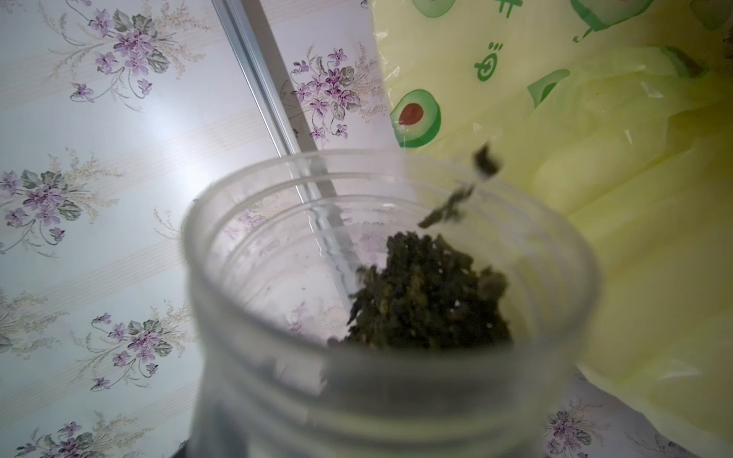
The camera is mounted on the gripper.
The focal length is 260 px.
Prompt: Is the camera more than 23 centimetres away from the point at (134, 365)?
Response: yes

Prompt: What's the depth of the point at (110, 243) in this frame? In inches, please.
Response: 14.0

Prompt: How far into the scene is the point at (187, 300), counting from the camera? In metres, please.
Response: 0.392

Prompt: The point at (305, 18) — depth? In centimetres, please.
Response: 36.1

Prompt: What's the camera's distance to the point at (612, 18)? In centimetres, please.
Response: 18.7

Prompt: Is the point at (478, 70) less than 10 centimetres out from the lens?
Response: no

